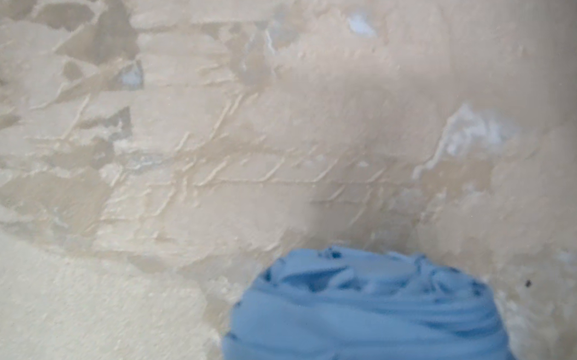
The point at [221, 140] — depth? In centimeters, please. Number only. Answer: 12.6
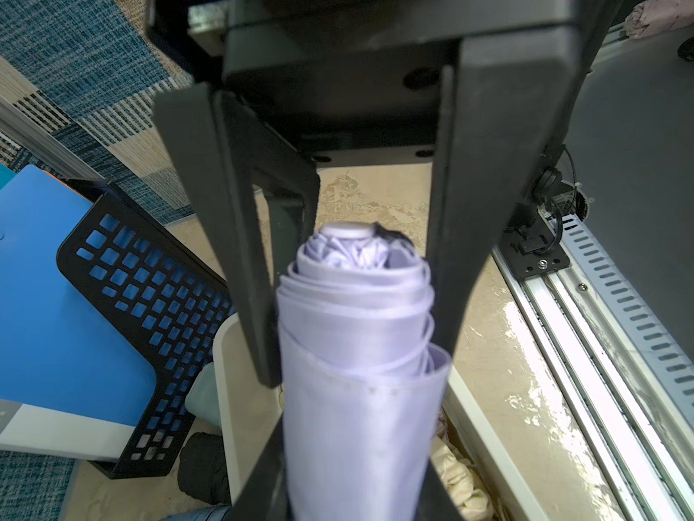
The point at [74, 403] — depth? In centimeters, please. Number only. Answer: 33.0
